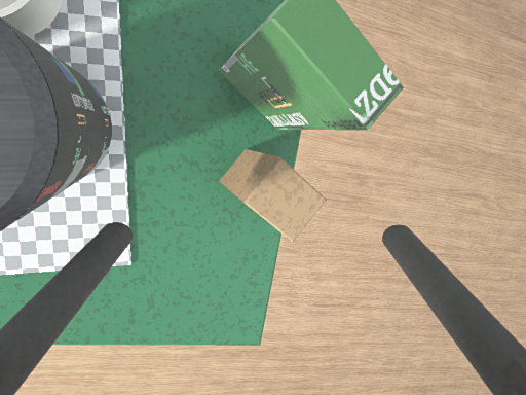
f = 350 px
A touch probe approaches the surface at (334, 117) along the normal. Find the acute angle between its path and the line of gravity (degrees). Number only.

90

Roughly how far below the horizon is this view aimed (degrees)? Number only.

71

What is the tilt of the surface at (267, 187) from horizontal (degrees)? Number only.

1

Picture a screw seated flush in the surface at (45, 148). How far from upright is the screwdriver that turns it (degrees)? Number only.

45

